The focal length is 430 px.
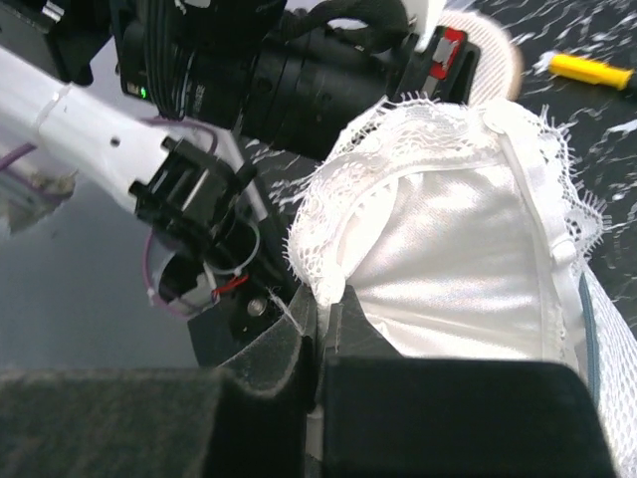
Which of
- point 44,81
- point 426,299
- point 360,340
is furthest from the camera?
point 44,81

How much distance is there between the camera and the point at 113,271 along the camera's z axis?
537 millimetres

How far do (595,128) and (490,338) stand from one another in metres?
0.37

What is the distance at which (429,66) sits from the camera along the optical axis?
0.576ft

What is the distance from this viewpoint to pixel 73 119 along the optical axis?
13.29 inches

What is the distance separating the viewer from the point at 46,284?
56.9 centimetres

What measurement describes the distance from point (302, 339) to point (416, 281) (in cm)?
6.1

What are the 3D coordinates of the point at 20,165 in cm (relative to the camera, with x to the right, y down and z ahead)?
(-41.9, -10.3, 63.7)

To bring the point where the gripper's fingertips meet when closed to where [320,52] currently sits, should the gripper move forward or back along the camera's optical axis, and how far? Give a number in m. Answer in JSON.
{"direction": "forward", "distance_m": 0.033}

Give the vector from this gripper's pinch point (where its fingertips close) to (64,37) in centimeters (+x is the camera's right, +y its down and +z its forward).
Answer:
(-10.3, -9.8, 2.7)

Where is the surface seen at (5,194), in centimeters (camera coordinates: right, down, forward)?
(-44.8, -6.3, 64.9)

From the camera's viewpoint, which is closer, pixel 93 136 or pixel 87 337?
pixel 93 136

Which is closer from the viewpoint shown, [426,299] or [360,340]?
[360,340]

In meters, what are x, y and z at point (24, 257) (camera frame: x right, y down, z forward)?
(-0.399, 0.025, 0.613)

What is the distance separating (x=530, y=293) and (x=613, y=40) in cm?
47.4

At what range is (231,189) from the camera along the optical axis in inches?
15.10

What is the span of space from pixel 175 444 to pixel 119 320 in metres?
0.52

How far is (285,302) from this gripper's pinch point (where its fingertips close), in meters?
0.29

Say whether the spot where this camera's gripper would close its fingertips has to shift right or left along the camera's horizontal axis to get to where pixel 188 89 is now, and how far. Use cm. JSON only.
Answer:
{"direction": "left", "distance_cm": 5.5}

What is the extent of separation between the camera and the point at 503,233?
0.13m

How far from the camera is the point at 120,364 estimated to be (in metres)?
0.46

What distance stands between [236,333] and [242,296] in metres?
0.04

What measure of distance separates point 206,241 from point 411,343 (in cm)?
26.5

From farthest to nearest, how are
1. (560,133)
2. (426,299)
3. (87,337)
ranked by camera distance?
(87,337) > (560,133) > (426,299)

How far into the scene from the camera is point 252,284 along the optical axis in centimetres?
45.1

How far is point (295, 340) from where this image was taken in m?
0.09

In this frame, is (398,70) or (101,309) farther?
(101,309)
